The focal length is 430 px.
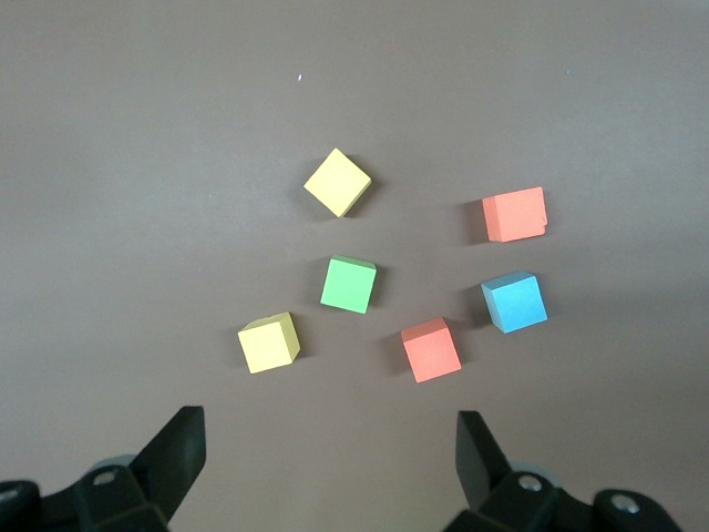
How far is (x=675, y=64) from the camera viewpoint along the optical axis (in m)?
0.571

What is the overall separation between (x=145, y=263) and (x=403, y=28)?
494 mm

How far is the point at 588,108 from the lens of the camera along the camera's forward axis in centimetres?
58.1

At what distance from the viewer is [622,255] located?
0.603 m

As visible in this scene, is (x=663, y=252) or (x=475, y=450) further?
(x=663, y=252)

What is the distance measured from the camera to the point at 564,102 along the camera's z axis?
582mm

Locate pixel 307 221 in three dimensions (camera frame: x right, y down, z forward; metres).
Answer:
(-0.072, -0.071, 0.614)

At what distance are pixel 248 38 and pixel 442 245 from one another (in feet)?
1.289

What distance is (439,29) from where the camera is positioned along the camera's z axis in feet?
1.890

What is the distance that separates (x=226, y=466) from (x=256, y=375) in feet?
0.514

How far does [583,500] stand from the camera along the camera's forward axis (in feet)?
2.124

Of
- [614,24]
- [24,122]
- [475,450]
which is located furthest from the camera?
[24,122]

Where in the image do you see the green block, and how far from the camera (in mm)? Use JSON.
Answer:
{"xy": [350, 284], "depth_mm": 562}

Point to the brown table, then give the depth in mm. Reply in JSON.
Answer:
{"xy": [133, 133], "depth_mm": 607}

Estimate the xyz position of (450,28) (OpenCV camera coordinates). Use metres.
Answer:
(0.125, -0.327, 0.575)

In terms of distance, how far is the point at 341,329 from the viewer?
24.88 inches

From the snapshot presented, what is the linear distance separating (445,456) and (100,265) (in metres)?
0.591

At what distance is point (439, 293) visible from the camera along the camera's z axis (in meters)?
0.620

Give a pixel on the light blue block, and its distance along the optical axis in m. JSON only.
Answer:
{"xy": [514, 303], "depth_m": 0.558}
